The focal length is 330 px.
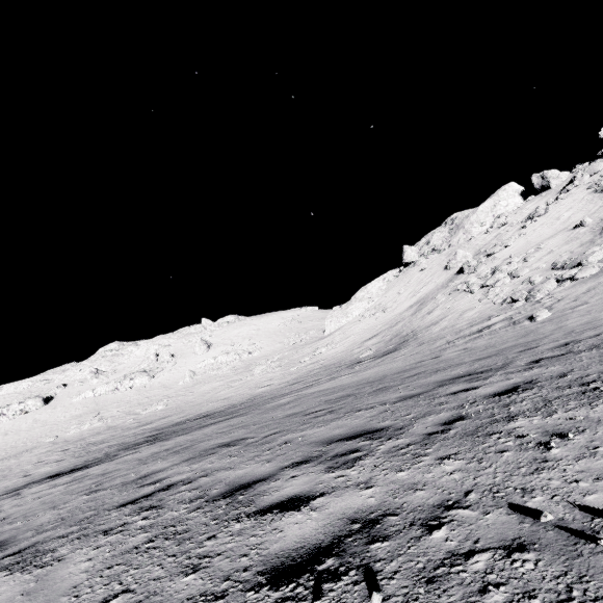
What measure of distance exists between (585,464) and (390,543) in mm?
1478

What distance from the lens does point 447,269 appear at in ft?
129

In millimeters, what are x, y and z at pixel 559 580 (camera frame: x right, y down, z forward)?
(1103, 1193, 1391)

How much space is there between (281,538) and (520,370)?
579cm

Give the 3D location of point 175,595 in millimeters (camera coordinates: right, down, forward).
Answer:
(-836, 1952, 2197)

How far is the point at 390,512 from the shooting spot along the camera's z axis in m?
2.42

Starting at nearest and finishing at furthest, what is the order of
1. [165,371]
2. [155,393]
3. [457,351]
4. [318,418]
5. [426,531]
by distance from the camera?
1. [426,531]
2. [318,418]
3. [457,351]
4. [155,393]
5. [165,371]

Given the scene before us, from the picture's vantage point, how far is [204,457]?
22.6ft

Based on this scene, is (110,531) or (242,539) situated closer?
(242,539)

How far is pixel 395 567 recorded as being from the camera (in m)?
1.80

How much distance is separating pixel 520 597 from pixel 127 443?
25.6m

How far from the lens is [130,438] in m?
25.6

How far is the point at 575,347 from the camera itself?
701cm

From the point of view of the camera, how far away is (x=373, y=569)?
184cm

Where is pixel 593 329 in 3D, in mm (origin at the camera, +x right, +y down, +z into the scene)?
(7785, 749, 8765)

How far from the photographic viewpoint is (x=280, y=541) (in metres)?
2.48

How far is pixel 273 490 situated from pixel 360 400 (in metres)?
5.17

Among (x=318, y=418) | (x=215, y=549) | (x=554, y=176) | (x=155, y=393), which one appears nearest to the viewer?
(x=215, y=549)

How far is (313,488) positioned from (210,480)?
2.16 m

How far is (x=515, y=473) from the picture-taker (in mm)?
2422

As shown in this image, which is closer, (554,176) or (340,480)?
(340,480)

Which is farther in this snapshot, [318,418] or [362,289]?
[362,289]

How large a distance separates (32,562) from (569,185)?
42081mm
